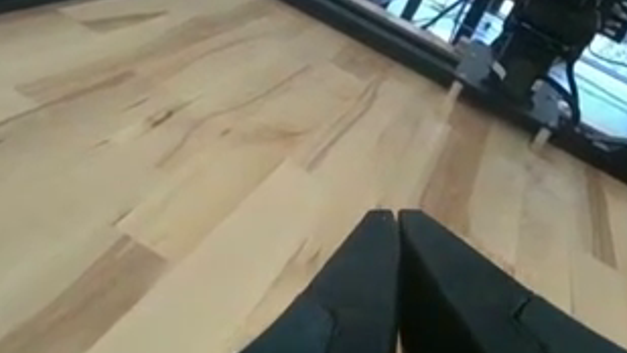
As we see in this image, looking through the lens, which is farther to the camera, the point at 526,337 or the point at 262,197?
the point at 262,197

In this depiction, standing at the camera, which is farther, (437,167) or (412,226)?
(437,167)

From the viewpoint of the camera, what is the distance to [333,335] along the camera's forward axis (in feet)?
0.212

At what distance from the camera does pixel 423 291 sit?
0.084 meters

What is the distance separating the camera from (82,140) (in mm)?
390

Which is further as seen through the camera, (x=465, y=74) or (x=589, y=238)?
(x=465, y=74)

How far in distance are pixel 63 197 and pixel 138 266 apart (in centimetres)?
5.7

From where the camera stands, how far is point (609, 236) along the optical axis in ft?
1.896

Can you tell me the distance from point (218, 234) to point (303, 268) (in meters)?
0.051

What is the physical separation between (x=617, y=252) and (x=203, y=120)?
0.364 m

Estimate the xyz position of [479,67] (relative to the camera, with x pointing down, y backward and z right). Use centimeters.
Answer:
(-12.5, -74.3, 19.2)

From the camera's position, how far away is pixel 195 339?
30.6 centimetres

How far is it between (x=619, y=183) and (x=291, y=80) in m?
0.384

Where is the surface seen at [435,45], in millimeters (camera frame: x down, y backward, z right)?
(-159, -784, 149)

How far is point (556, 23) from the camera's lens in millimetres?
659

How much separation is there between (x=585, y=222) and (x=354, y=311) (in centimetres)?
56.7

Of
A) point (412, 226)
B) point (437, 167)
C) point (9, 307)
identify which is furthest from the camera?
point (437, 167)

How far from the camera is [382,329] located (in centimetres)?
6.6

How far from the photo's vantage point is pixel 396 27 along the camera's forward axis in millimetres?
780

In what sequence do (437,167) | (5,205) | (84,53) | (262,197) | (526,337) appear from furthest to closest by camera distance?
(437,167)
(84,53)
(262,197)
(5,205)
(526,337)

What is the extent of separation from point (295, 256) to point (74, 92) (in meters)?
0.182

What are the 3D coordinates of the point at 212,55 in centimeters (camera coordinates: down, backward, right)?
(-10.3, -55.5, -8.5)

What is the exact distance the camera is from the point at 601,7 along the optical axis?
643 mm
